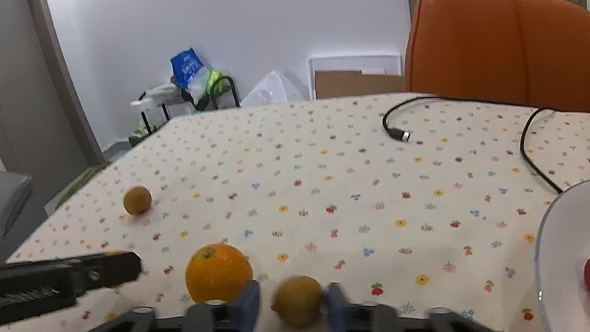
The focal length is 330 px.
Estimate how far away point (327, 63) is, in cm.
152.0
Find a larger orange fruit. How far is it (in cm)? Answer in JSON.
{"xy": [218, 272], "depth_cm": 17.1}
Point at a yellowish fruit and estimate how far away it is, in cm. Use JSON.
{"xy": [137, 199], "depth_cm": 28.0}
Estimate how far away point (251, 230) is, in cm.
23.9
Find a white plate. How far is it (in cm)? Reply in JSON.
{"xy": [575, 225], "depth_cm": 14.0}
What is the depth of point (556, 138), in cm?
25.8
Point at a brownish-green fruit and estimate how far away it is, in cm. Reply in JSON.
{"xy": [300, 295], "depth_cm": 16.0}
